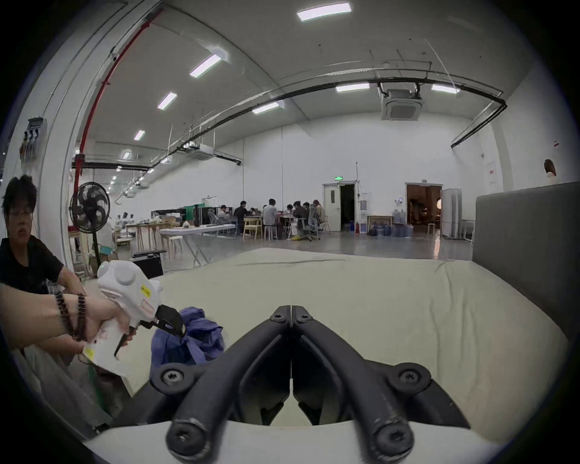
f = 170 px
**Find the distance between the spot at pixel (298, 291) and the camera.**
Around 0.728 meters.

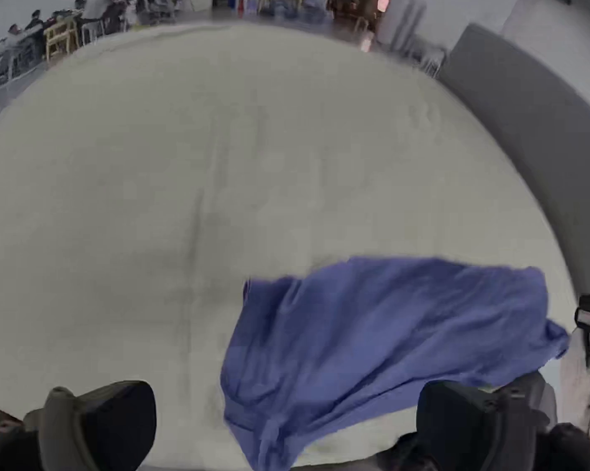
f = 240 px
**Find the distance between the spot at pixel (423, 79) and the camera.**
Around 1.028 meters.

